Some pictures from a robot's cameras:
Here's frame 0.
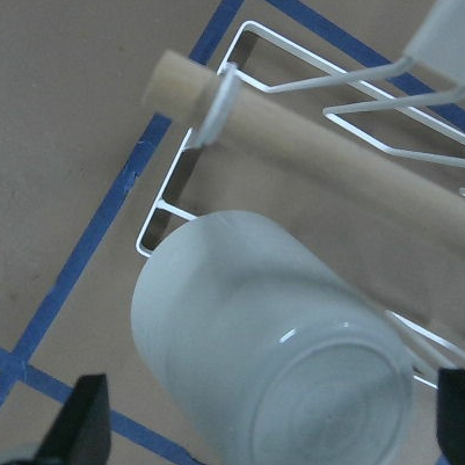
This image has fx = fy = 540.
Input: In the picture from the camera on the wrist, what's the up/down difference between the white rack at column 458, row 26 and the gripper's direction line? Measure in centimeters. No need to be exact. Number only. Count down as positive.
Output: -10
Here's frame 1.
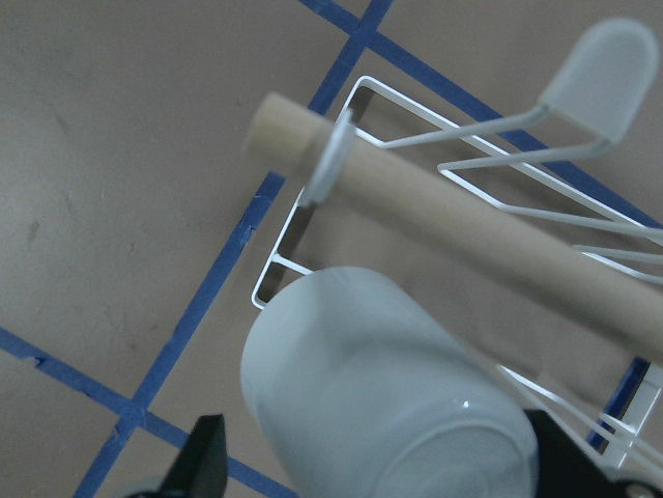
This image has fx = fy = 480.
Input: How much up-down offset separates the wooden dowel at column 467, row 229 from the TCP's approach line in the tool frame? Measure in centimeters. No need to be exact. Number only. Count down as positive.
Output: -7
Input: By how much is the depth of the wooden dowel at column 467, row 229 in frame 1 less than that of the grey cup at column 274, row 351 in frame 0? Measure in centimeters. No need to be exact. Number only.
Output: 4
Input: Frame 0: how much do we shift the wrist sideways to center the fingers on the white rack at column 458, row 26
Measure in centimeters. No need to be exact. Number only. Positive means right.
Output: 4
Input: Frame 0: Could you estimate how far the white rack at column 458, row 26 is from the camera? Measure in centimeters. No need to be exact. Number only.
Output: 13
